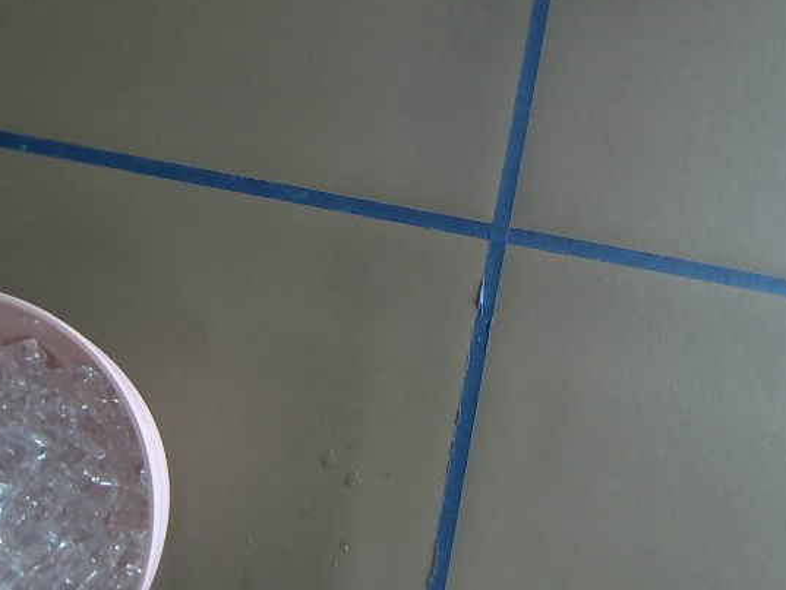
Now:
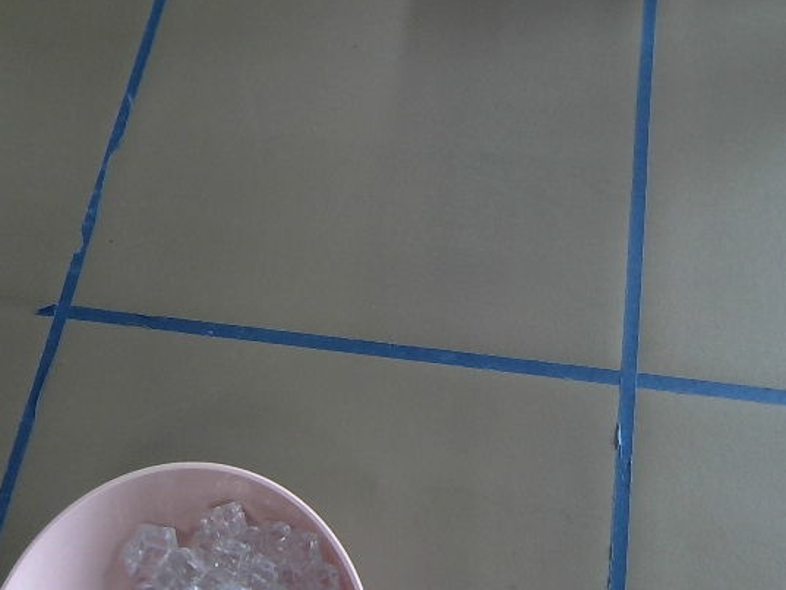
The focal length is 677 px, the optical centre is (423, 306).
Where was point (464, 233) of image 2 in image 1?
[332, 52]
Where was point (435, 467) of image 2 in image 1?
[275, 317]
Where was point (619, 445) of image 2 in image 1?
[481, 304]
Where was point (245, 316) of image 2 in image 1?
[64, 132]
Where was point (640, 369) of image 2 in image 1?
[513, 224]
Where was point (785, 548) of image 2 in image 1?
[640, 420]
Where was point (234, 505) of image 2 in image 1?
[29, 343]
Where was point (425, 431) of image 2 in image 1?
[267, 276]
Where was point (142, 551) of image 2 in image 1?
out of view
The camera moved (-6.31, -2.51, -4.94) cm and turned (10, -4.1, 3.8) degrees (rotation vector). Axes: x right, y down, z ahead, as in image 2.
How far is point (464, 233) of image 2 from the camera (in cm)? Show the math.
Match in image 1: (332, 52)
Lens distortion: small
Corrected for the turn = (332, 52) rotated by (-10, 4.1, -3.8) degrees = (372, 186)
Shift in x = 372 - 464 = -92 px
Pixels from centre = 372 - 423 = -51 px
Depth = (focal length * move right - pixels from centre * move ahead) / shift = (677 * (-6.31) - (-51) * (-4.94)) / (-92) = (-4271.87 - 251.94) / (-92) = -4523.81 / (-92) = 49.2 cm
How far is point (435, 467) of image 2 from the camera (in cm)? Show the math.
Match in image 1: (275, 317)
Lens distortion: small
Corrected for the turn = (275, 317) rotated by (-10, 4.1, -3.8) degrees = (328, 444)
Shift in x = 328 - 435 = -107 px
Pixels from centre = 328 - 423 = -95 px
Depth = (focal length * move right - pixels from centre * move ahead) / shift = (677 * (-6.31) - (-95) * (-4.94)) / (-107) = (-4271.87 - 469.3) / (-107) = -4741.17 / (-107) = 44.3 cm
